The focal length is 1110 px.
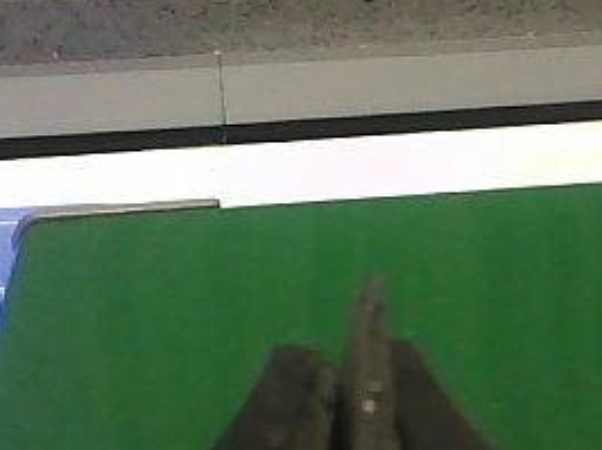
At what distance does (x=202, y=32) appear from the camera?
58.1 centimetres

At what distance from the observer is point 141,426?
0.344 metres

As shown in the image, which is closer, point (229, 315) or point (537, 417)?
point (537, 417)

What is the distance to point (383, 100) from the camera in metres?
0.614

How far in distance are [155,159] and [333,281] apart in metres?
0.235

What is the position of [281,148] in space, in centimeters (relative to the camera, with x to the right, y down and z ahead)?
(-1.1, -4.3, 61.1)

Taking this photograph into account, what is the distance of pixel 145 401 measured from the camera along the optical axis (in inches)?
13.91

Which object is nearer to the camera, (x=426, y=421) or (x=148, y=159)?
(x=426, y=421)

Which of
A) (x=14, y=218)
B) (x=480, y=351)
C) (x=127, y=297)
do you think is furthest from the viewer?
(x=14, y=218)

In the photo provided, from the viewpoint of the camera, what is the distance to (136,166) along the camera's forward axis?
23.69 inches

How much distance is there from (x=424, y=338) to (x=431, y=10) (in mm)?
259

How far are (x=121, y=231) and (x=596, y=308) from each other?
18.0 centimetres

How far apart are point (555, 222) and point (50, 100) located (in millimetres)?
304

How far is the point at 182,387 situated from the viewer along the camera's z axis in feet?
1.173

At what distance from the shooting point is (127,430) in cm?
34.2

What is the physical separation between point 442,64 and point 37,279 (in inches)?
11.13

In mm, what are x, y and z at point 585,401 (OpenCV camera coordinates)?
(87, 54, 342)

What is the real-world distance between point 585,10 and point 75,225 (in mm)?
304

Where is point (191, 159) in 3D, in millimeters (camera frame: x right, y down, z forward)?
(-60, -36, 606)

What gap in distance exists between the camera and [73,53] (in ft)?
1.917

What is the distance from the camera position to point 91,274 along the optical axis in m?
0.409

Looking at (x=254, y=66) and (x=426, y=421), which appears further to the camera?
(x=254, y=66)

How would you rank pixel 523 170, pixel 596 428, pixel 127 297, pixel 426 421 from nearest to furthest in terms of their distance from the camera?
pixel 426 421, pixel 596 428, pixel 127 297, pixel 523 170
